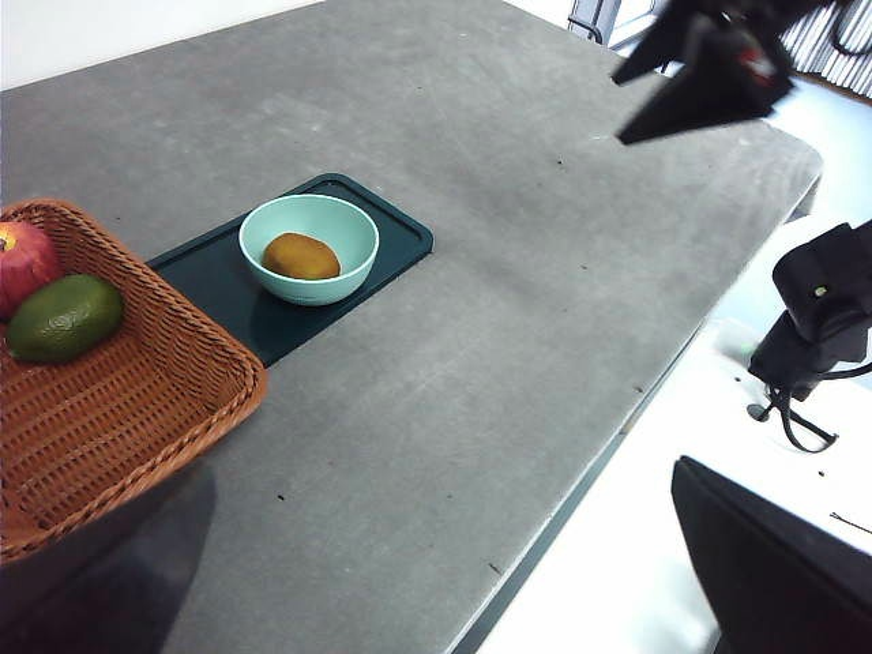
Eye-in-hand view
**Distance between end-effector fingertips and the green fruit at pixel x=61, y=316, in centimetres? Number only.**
43.3

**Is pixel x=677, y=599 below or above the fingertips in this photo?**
Below

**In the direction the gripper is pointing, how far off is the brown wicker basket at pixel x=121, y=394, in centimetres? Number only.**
31.7

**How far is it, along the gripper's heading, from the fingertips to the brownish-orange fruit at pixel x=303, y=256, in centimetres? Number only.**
42.6

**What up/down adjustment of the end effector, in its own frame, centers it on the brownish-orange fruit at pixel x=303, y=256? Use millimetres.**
61 down

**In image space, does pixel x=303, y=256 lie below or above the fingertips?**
Above

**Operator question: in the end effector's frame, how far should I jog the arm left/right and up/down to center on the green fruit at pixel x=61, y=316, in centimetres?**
28.0 to the left; 8.0 down

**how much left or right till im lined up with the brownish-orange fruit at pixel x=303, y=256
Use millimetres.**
127 to the left

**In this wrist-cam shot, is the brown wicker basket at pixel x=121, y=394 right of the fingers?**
No

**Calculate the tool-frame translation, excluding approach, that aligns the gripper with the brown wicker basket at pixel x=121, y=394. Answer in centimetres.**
24.6 to the left; 14.0 down

